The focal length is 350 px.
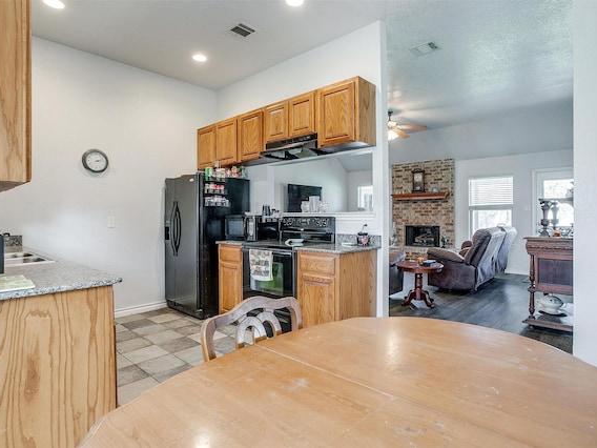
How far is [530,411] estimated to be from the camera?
0.76m

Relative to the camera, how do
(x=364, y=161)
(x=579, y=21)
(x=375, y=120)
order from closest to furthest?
1. (x=579, y=21)
2. (x=375, y=120)
3. (x=364, y=161)

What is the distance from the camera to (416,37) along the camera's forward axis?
3.50 m

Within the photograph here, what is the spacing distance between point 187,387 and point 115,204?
3.75 m

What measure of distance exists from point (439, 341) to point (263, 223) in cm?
305

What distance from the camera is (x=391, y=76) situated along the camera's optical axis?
460 cm

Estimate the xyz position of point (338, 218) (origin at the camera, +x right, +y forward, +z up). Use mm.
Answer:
(429, 3643, 62)

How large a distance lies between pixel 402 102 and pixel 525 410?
18.4 ft

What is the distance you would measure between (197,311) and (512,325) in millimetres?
3452

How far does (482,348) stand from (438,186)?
7.24 m

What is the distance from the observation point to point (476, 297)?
16.2 ft

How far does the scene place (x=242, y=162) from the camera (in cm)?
428

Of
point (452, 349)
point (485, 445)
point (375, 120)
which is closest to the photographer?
point (485, 445)

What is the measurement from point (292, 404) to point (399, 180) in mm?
8085

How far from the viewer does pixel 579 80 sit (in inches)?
80.3

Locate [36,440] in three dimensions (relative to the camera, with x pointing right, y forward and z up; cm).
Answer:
(-105, 142, -87)

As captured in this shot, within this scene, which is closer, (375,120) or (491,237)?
(375,120)

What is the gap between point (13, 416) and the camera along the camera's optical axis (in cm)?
138

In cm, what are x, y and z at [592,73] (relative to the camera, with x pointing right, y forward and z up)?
(174, 200, 89)

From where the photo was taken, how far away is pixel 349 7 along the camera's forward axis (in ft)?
9.72

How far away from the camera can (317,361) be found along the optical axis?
1043 mm

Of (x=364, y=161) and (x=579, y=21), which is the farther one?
(x=364, y=161)

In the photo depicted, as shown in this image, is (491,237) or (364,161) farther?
(491,237)
